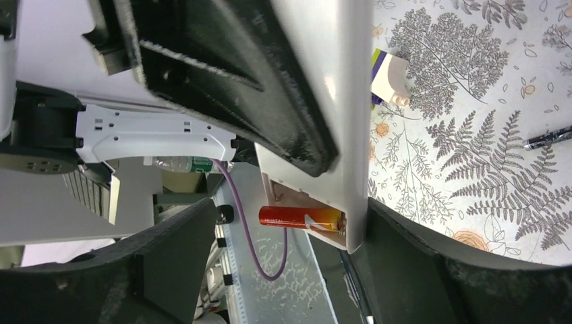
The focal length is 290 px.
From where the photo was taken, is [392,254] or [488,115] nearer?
[392,254]

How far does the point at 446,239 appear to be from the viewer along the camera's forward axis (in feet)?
0.29

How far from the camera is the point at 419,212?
0.34 m

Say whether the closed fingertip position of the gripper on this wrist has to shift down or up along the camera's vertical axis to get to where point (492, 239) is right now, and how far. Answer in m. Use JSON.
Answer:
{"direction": "down", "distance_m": 0.052}

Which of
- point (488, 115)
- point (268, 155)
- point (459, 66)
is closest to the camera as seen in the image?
point (268, 155)

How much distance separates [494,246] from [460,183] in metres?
0.07

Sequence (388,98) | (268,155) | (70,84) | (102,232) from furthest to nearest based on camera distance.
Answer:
(102,232) → (70,84) → (388,98) → (268,155)

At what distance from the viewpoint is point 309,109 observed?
96 mm

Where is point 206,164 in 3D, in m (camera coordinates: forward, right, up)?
(0.765, -0.217, 0.002)

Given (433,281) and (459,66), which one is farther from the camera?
(459,66)

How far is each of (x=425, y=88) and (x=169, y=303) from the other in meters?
0.34

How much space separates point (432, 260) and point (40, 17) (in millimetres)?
711

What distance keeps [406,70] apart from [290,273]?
403 mm

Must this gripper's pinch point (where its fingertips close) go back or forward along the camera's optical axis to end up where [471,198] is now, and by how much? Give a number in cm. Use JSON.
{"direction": "forward", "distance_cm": 14.1}

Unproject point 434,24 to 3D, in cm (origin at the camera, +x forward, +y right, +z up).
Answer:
(33.0, 16.7, 16.1)

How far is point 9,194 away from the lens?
5.989 ft

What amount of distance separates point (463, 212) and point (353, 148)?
254 mm

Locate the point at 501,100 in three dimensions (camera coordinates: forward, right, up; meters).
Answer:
(0.271, 0.200, 0.060)

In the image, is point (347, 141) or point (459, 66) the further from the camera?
point (459, 66)

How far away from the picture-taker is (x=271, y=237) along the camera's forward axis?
0.62m

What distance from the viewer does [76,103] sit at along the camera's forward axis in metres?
0.35

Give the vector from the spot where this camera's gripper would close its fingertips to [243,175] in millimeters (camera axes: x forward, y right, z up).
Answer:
(595, -115, -7)

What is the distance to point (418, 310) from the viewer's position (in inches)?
3.21

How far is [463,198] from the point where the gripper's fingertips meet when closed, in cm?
23.2

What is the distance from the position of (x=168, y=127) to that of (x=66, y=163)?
0.12m

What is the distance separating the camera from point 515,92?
26.1cm

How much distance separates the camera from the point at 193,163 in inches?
29.48
